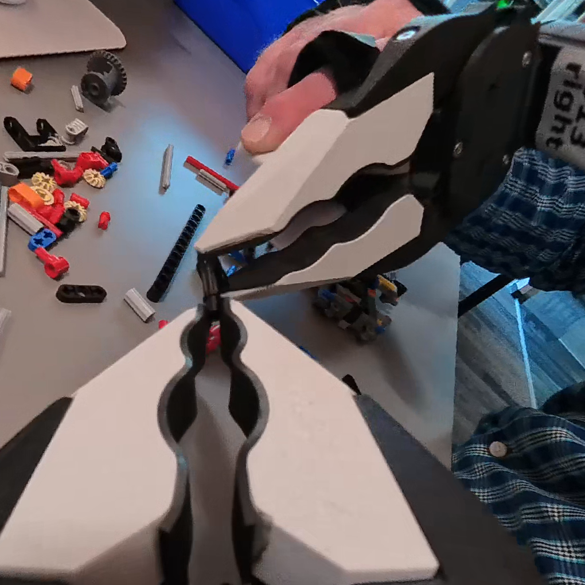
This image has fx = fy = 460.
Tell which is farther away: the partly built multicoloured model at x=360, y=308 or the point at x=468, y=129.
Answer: partly built multicoloured model at x=360, y=308
